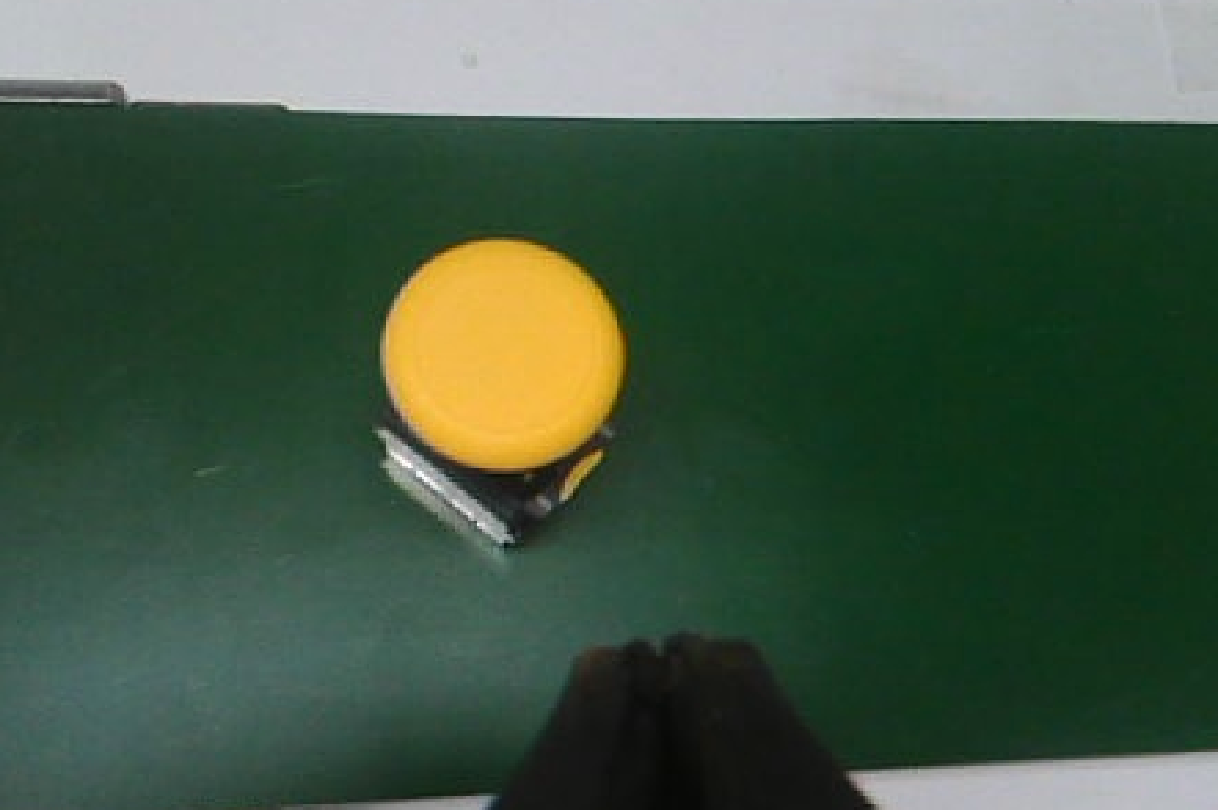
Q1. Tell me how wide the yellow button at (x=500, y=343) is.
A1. That'd be about 3.7 centimetres.

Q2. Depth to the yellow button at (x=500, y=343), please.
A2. About 20.5 centimetres.

